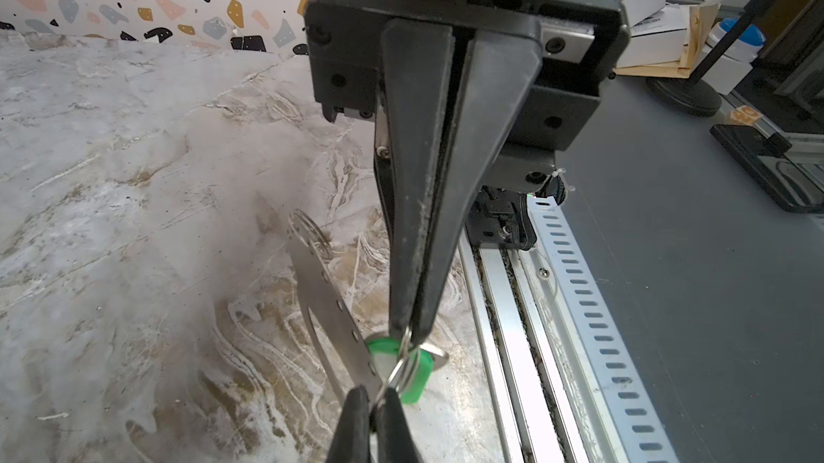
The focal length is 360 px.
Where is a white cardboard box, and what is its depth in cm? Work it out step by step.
Pixel: (660, 33)
Edges: (649, 17), (654, 63)
Apparent size = √((654 − 649)² + (63 − 17)²) = 46 px
Real size ≈ 7.4 cm
Distance = focal length × real size ÷ apparent size = 360 × 7.4 ÷ 46 = 57.9 cm
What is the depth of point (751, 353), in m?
0.337
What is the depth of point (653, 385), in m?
0.305
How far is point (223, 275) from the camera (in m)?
0.320
